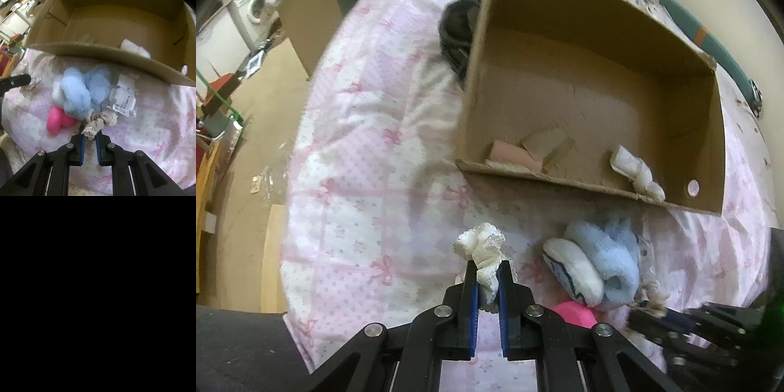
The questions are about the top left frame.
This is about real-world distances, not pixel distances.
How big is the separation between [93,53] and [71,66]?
6.7cm

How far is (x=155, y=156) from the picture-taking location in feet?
0.35

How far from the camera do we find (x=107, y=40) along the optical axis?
16.9 centimetres

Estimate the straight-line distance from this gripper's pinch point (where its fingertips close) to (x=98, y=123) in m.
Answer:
0.03

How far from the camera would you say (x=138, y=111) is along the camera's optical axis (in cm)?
13.3

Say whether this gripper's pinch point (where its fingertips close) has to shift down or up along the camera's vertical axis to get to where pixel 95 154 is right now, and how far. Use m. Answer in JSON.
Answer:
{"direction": "down", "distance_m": 0.039}

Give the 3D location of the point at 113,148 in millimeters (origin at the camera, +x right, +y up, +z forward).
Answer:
(15, -44, 73)

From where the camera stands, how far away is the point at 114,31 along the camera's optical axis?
163mm

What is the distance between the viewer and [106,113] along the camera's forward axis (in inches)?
4.46

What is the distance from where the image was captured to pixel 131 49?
0.15 meters

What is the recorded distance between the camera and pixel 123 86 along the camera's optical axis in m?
0.12

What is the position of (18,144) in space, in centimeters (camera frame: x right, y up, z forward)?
(-19.2, -11.0, 14.2)

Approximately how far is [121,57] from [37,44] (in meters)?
0.13

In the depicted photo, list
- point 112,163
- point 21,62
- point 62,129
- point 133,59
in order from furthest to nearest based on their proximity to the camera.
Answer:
point 21,62 → point 62,129 → point 133,59 → point 112,163

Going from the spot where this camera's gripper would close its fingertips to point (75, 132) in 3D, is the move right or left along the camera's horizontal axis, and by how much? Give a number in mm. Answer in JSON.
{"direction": "left", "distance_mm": 25}

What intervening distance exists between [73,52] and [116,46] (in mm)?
89

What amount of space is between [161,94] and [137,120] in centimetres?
5.8

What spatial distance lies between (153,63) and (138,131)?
0.322 ft

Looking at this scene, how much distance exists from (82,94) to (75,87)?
10mm

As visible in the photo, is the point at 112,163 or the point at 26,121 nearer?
the point at 112,163

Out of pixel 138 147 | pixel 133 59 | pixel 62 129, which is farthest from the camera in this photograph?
pixel 62 129

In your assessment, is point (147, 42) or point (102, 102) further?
point (147, 42)

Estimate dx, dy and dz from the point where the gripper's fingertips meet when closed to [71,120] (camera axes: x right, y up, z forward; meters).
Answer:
(-0.029, 0.012, 0.002)

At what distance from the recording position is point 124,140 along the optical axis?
0.12 metres

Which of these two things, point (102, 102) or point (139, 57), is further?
point (102, 102)

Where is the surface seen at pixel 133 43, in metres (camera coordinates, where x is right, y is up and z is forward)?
(0.069, 0.104, 0.146)

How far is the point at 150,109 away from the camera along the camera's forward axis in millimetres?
128
